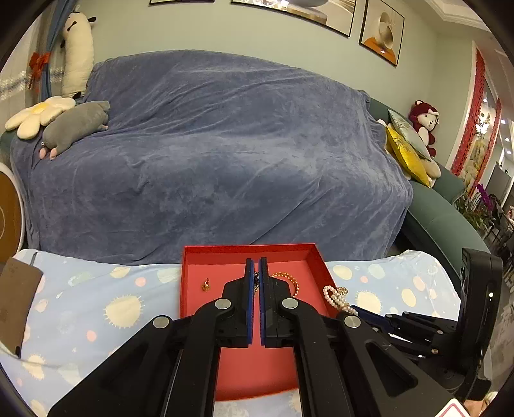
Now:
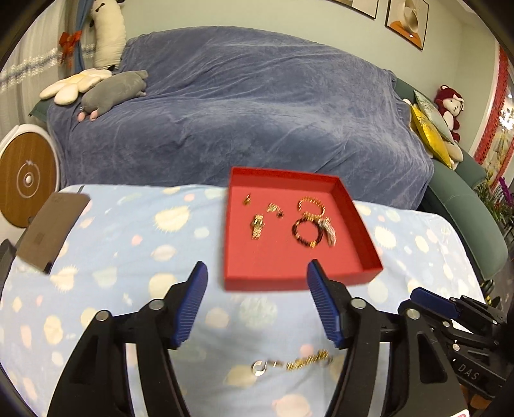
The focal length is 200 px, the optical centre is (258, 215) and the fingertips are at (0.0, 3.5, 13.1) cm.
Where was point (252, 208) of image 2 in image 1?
[211, 292]
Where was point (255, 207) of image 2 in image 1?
[215, 290]
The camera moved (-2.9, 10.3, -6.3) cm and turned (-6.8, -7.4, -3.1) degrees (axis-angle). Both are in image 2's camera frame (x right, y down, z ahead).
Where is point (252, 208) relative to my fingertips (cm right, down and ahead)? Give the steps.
Match in image 1: (211, 292)
Lens distortion: too large to triangulate
Estimated depth ≈ 38.3 cm
Right of the camera ≈ -1.2 cm
Down from the camera ≈ -1.5 cm
Offset = (right, down, depth) − fingertips = (-1.2, -1.5, 38.3) − (0.0, 3.5, 13.1) = (-1.2, -5.0, 25.2) cm
Is that point where the fingertips would close? no
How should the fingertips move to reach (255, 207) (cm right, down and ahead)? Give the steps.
Match in image 1: (215, 290)
Lens distortion: too large to triangulate
Estimated depth ≈ 38.6 cm
Right of the camera ≈ -0.5 cm
Down from the camera ≈ -1.7 cm
Offset = (right, down, depth) − fingertips = (-0.5, -1.7, 38.6) − (0.0, 3.5, 13.1) = (-0.5, -5.2, 25.5) cm
Is that point where the fingertips would close? no
